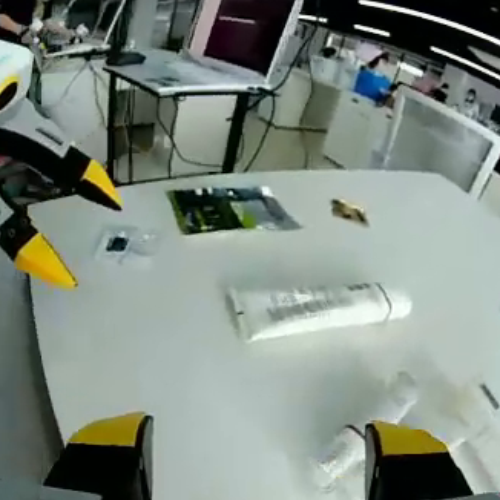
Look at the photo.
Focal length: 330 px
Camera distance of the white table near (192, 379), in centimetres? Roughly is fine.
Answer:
About 23 centimetres.
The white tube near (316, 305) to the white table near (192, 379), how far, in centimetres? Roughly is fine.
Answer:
Approximately 13 centimetres.
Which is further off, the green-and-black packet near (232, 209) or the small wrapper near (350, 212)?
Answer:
The small wrapper lies farther out.
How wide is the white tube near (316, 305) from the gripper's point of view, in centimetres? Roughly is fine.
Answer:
Best guess: 4 centimetres.
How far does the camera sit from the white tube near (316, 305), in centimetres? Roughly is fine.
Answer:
Roughly 29 centimetres from the viewpoint.
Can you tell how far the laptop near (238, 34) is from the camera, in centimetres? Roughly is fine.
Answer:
Roughly 58 centimetres from the viewpoint.
